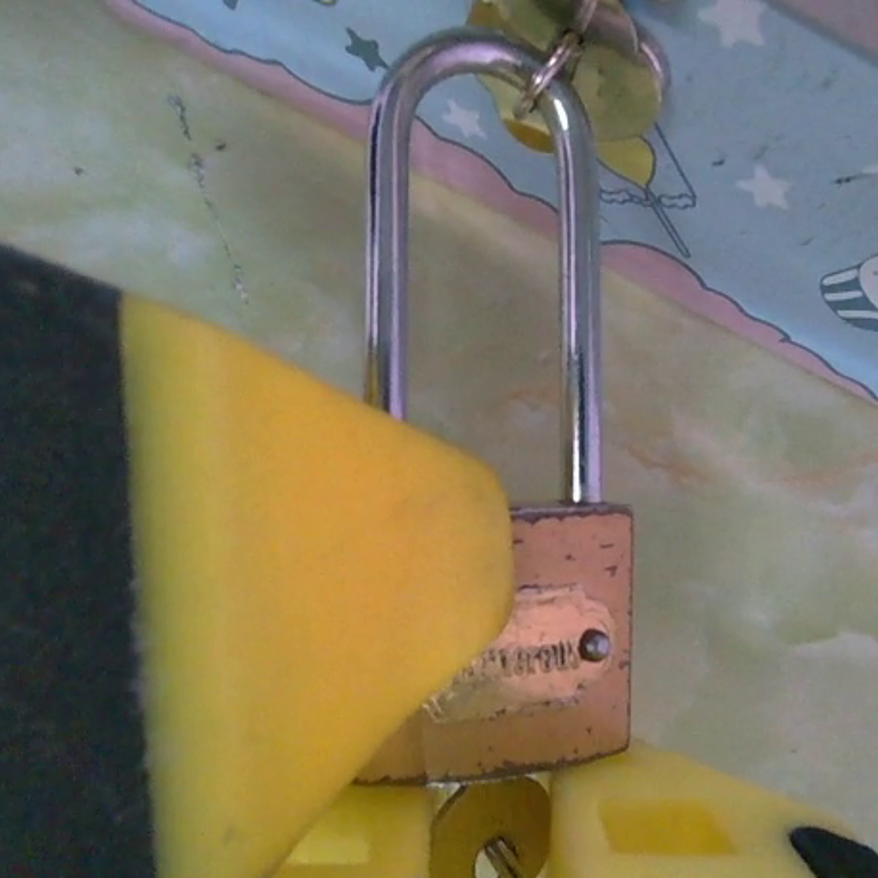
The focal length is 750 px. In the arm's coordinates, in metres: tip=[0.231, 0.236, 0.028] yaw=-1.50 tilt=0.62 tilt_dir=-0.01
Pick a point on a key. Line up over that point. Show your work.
Key: at (489, 848)
Going straight down, the gripper lands at: (489, 753)
Gap right in the picture ≈ 0.000 m
Gap up in the picture ≈ -0.006 m
Picture right, in the arm's axes = (cos(yaw), sin(yaw)) = (cos(-1.50), sin(-1.50)) = (0.071, -0.997)
Picture up, in the arm's axes = (-sin(yaw), cos(yaw)) = (0.997, 0.071)
Move = gap right * picture right + gap up * picture up = 0.000 * (0.071, -0.997) + (-0.006) * (0.997, 0.071) = (-0.006, 0.000) m
Goal = tip + move = (0.231, 0.236) + (-0.006, 0.000) = (0.225, 0.236) m
Length of the move = sqrt((-0.006)^2 + 0.000^2) = 0.006 m
Lined up to begin with (within 0.02 m)? 0.006 < 0.02, so yes
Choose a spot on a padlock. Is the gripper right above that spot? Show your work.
Padlock: at (566, 614)
Going straight down, the gripper lands at: (489, 753)
Gap right in the picture ≈ 0.006 m
Gap up in the picture ≈ 0.018 m
Picture right, in the arm's axes = (cos(yaw), sin(yaw)) = (cos(-1.50), sin(-1.50)) = (0.071, -0.997)
Picture up, in the arm's axes = (-sin(yaw), cos(yaw)) = (0.997, 0.071)
Move = gap right * picture right + gap up * picture up = 0.006 * (0.071, -0.997) + 0.018 * (0.997, 0.071) = (0.018, -0.005) m
Goal = tip + move = (0.231, 0.236) + (0.018, -0.005) = (0.249, 0.231) m
Length of the move = sqrt(0.018^2 + (-0.005)^2) = 0.019 m
Lined up (within 0.02 m)? 0.019 < 0.02, so yes
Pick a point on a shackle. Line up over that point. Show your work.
Shackle: at (480, 231)
Going straight down, the gripper lands at: (489, 753)
Gap right in the picture ≈ 0.002 m
Gap up in the picture ≈ 0.078 m
Picture right, in the arm's axes = (cos(yaw), sin(yaw)) = (cos(-1.50), sin(-1.50)) = (0.071, -0.997)
Picture up, in the arm's axes = (-sin(yaw), cos(yaw)) = (0.997, 0.071)
Move = gap right * picture right + gap up * picture up = 0.002 * (0.071, -0.997) + 0.078 * (0.997, 0.071) = (0.078, 0.004) m
Goal = tip + move = (0.231, 0.236) + (0.078, 0.004) = (0.309, 0.240) m
Length of the move = sqrt(0.078^2 + 0.004^2) = 0.078 m
Lined up to begin with (within 0.02 m)? 0.078 >= 0.02, so no
